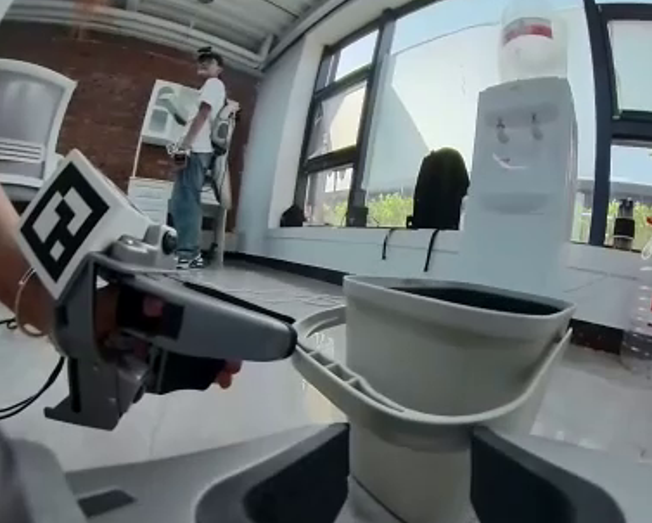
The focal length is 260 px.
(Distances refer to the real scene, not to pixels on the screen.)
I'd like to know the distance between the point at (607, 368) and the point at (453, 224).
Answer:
About 0.96 meters.
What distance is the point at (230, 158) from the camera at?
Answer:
About 3.49 meters.
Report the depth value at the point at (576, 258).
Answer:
About 0.65 meters.
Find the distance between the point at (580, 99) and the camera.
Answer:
About 0.83 meters.
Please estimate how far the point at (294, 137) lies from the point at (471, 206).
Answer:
About 2.50 meters.
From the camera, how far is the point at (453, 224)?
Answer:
About 1.22 meters.
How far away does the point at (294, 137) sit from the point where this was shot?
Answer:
About 2.80 meters.
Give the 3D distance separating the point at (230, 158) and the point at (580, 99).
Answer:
About 3.64 meters.
